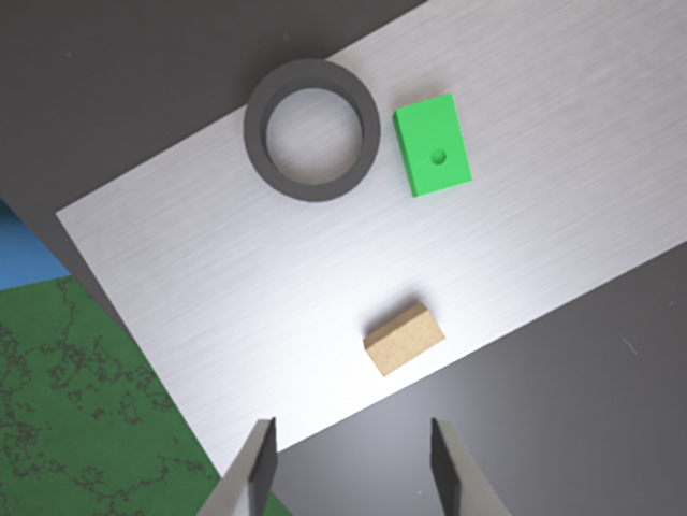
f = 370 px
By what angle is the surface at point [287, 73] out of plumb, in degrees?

90

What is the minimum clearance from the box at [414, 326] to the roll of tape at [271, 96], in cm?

11

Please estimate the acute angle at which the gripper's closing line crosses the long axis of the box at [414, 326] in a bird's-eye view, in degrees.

33

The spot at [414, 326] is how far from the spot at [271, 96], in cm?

20

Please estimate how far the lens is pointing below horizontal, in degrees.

83

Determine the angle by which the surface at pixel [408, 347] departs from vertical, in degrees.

90

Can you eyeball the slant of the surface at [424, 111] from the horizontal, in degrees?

0

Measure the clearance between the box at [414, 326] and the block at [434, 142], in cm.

9

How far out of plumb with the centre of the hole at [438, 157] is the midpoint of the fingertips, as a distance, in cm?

13

